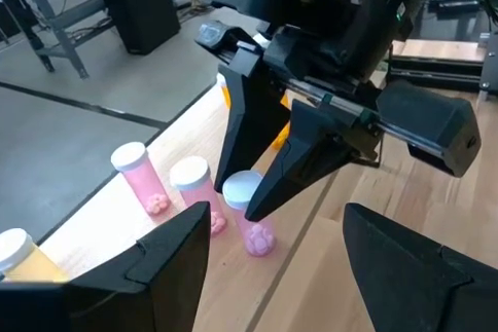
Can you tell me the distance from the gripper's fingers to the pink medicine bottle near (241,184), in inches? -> around 3.7 inches
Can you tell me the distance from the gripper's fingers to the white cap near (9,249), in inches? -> around 7.2 inches
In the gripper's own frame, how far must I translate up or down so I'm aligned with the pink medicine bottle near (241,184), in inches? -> 1.0 inches down
